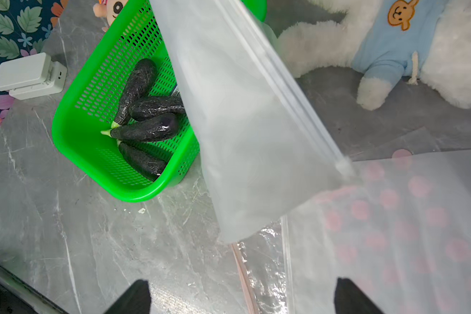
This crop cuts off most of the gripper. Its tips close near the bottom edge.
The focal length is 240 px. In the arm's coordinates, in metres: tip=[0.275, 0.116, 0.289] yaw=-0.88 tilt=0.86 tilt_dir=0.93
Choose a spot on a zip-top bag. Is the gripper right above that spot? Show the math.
Zip-top bag: pixel (437, 237)
Where the gripper would land: (286, 265)
Offset right in the picture ≈ 0.192 m
Offset up in the picture ≈ 0.035 m
Picture right, in the arm's axes = (cos(yaw), sin(yaw)) = (cos(-0.88), sin(-0.88)) = (0.637, -0.771)
Picture up, in the arm's axes = (-sin(yaw), cos(yaw)) = (0.771, 0.637)
Move = offset right × picture right + offset up × picture up = 0.192 × (0.637, -0.771) + 0.035 × (0.771, 0.637) = (0.149, -0.126) m
Goal = tip + move = (0.275, 0.116) + (0.149, -0.126) = (0.424, -0.010) m
Length of the move = √(0.149² + (-0.126)²) = 0.195 m
Lined up (within 0.02 m)? 0.195 ≥ 0.02, so no
